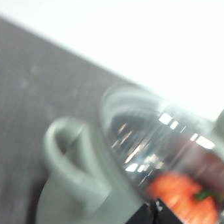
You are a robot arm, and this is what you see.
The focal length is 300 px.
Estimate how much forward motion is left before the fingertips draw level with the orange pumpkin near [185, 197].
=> The orange pumpkin near [185, 197] is 14.0 centimetres ahead.
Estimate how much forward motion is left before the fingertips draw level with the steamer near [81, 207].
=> The steamer near [81, 207] is 7.6 centimetres ahead.
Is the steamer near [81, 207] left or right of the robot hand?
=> I'd say left.
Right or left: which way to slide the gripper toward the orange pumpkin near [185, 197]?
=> Right, as far as I can tell.
